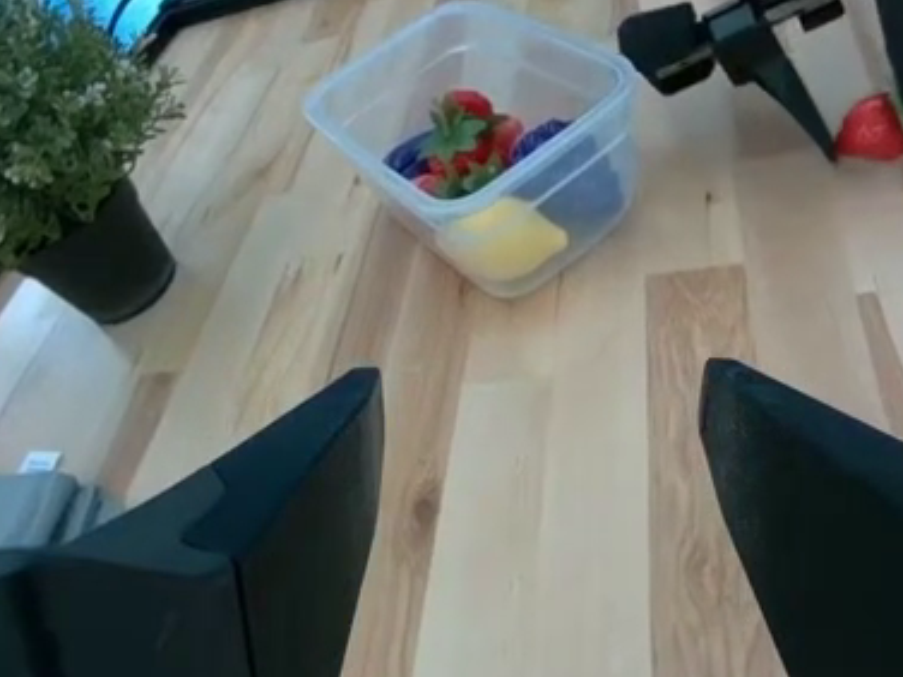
1. Would you need to slide right to line up with the red strawberry at (877, 138)?
Yes.
2. how far away is the red strawberry at (877, 138) from the camera in this shot
Tell me briefly.
Roughly 35.5 cm.
